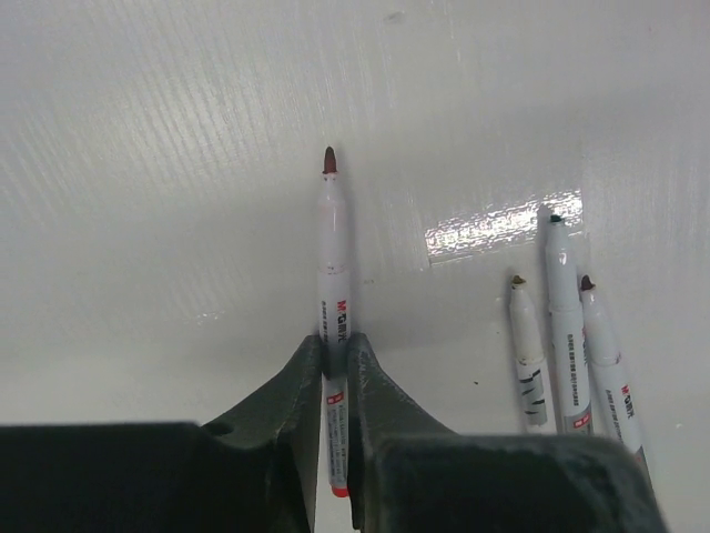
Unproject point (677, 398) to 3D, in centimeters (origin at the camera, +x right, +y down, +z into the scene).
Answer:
(11.6, 4.7, 15.6)

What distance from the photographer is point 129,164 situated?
12.2 centimetres

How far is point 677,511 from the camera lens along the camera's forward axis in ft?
0.600

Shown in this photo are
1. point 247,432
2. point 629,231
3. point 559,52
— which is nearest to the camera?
point 247,432

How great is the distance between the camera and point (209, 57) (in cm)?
11.0

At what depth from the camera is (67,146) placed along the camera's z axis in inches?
4.71

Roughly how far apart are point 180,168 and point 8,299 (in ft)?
0.257

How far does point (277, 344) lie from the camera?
14.8cm

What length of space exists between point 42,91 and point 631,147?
16.1 cm

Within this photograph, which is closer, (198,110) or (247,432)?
(247,432)

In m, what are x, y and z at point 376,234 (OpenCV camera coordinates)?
(0.005, -0.011, 0.130)

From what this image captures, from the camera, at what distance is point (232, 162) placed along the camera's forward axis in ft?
0.398

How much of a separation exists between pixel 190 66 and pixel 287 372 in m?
0.083

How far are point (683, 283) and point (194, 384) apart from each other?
0.554ft

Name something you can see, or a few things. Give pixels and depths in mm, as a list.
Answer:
- glossy white table [166,167]: 122 mm

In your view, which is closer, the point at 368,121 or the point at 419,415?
the point at 419,415

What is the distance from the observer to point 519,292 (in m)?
0.136

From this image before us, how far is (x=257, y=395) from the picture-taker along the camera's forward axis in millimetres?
93
